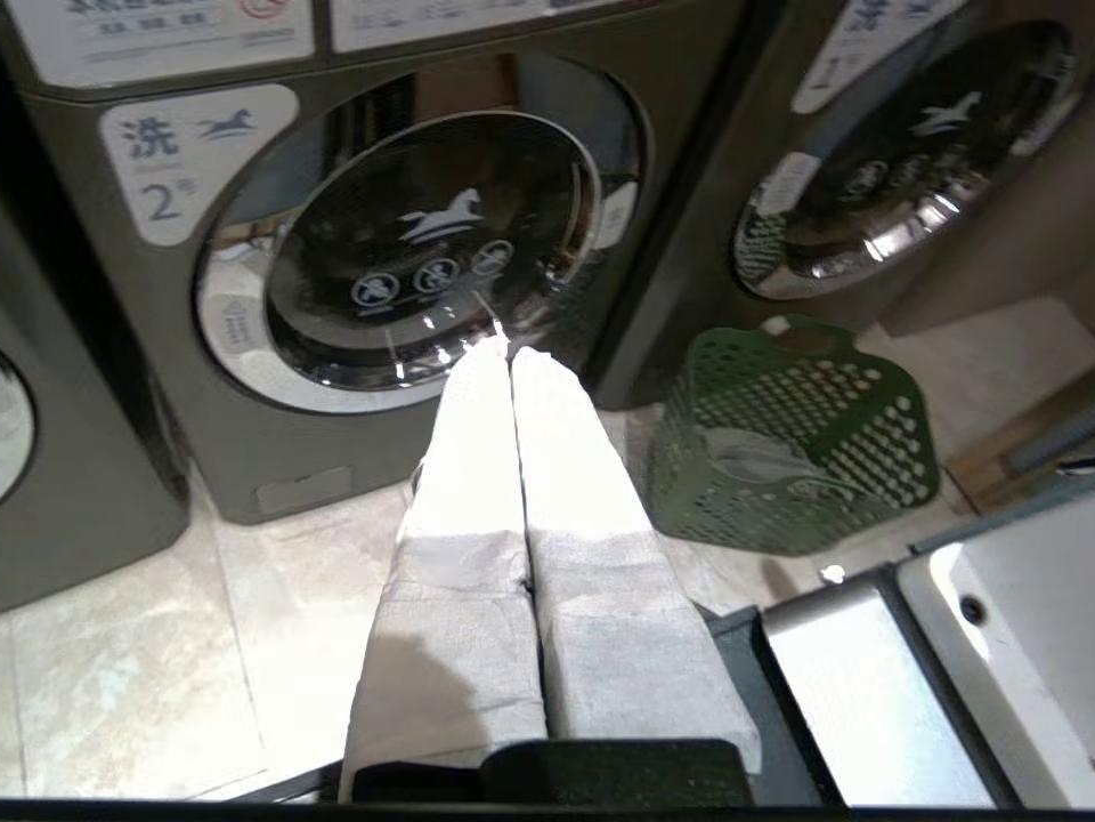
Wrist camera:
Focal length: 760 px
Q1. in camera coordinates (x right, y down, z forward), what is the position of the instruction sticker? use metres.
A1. (-0.230, -0.258, 0.507)

